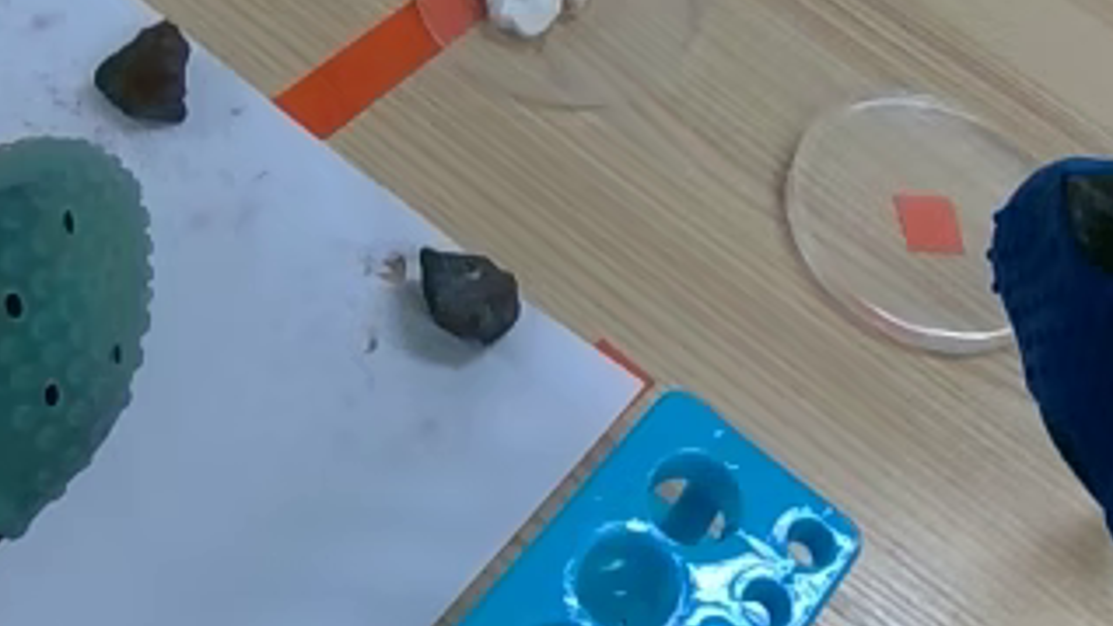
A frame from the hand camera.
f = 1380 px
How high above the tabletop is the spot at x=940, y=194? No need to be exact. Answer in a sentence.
It's 0 millimeters up.
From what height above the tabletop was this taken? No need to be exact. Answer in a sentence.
The camera is at 320 millimeters.
